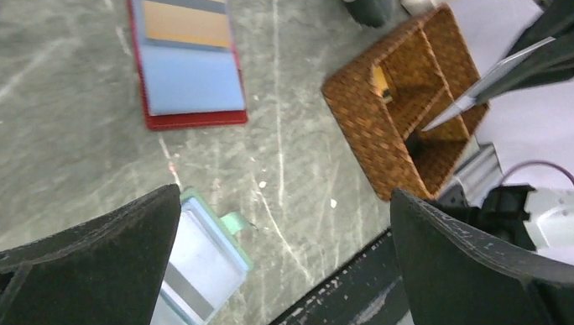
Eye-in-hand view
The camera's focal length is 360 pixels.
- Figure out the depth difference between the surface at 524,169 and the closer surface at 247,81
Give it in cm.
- 33.6 centimetres.
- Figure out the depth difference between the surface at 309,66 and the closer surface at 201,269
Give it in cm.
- 13.0 centimetres.
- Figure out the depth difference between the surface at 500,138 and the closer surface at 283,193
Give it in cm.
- 33.8 centimetres.
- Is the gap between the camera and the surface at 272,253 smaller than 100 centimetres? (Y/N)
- Y.
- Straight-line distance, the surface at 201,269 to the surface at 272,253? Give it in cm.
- 8.9 centimetres.
